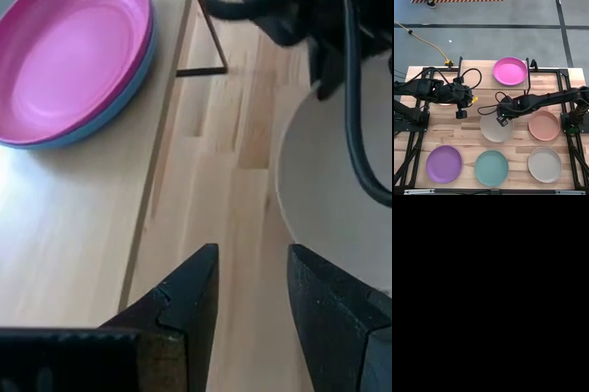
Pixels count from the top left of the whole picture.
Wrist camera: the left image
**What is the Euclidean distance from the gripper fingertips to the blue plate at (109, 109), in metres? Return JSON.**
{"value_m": 0.225}

